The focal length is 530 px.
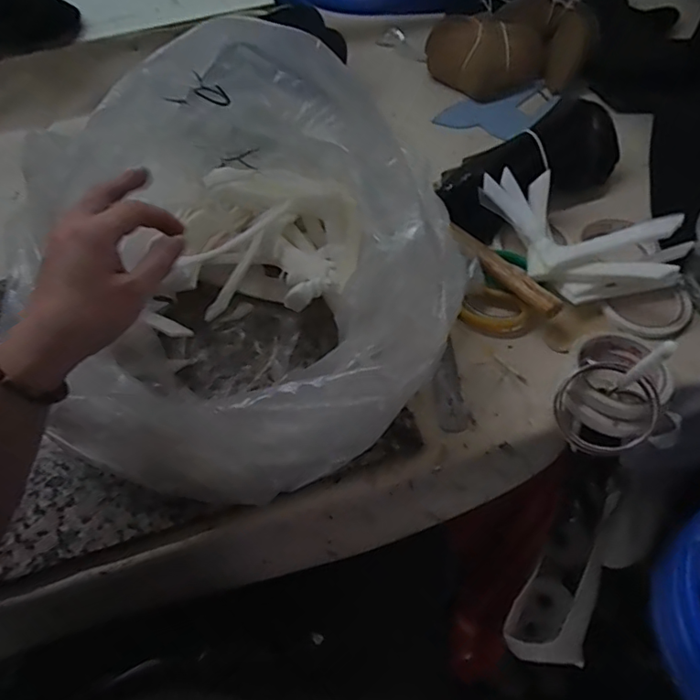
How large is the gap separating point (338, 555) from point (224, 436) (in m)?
0.203

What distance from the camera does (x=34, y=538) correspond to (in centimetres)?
45.0

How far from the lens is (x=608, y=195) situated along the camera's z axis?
0.671 m

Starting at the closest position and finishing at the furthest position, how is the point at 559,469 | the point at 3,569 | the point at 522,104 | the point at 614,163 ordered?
the point at 3,569
the point at 559,469
the point at 614,163
the point at 522,104

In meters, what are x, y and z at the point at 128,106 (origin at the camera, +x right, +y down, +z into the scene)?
(-0.166, -0.182, 0.397)

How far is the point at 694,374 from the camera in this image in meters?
0.526

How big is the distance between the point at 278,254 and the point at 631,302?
38.0cm

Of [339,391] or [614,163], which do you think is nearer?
[339,391]

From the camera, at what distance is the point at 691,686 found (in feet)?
1.534

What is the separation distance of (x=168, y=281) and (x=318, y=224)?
184 millimetres

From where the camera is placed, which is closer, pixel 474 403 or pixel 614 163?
pixel 474 403

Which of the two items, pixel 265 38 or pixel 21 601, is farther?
pixel 21 601

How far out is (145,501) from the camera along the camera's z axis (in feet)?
1.519

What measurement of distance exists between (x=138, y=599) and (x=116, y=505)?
0.106m

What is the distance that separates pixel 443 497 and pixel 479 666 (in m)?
0.346

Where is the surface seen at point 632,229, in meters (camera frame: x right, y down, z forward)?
(0.289, -0.123, 0.549)

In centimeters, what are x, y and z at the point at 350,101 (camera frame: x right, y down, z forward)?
(0.0, -17.9, 38.3)

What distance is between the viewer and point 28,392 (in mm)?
324

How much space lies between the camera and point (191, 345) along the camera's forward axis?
0.544 metres

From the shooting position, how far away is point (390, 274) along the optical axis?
38.0 cm

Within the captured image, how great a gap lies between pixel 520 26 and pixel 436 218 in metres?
0.458

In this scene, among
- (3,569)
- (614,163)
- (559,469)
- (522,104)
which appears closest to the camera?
(3,569)

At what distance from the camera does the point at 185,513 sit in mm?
458
